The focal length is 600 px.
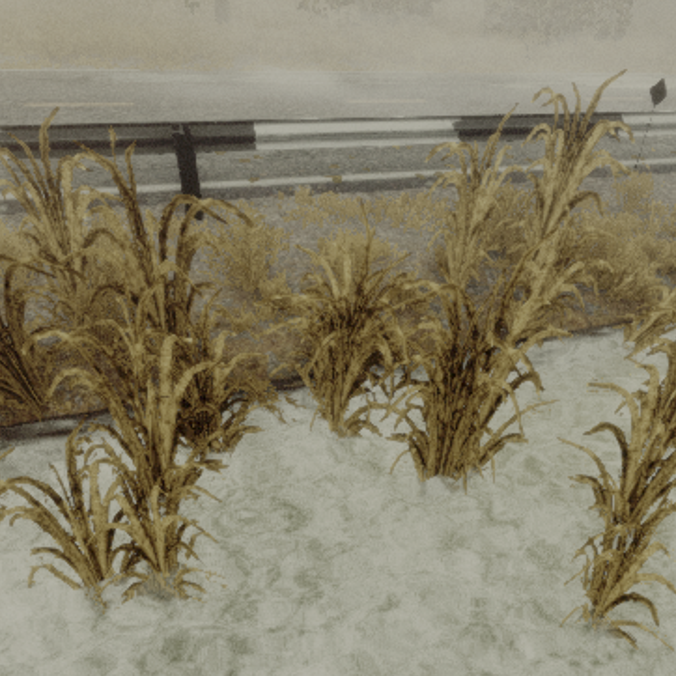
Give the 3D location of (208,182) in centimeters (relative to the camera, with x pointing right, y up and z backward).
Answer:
(-152, 180, -788)

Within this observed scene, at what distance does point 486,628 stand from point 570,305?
3591 millimetres

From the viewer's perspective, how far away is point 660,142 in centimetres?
1038

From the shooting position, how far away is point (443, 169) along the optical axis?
874 centimetres

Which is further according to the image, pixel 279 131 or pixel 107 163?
pixel 279 131

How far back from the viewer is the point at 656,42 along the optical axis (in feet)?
74.9

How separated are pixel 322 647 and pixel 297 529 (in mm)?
912

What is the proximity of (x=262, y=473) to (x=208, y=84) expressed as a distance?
31.9ft

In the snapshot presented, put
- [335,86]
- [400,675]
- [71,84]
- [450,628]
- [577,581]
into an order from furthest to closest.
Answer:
[335,86] → [71,84] → [577,581] → [450,628] → [400,675]

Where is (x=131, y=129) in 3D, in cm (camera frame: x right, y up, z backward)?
(-209, 207, -691)

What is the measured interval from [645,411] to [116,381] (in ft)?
12.2

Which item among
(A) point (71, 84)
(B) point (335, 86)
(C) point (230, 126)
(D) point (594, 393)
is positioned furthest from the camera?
(B) point (335, 86)

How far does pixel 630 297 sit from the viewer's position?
19.9 feet

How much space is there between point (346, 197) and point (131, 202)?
4.68 meters

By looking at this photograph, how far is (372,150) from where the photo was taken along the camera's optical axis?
362 inches

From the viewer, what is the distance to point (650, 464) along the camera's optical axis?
338 centimetres

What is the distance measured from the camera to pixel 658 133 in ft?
28.7

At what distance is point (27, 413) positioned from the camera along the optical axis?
4.47 meters

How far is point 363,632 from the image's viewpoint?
331 centimetres

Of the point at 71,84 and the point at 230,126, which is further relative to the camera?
the point at 71,84

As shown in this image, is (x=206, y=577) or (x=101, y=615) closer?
(x=101, y=615)

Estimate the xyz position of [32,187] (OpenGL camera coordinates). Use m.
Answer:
(-1.92, 0.90, -4.23)

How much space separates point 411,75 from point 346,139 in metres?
7.96
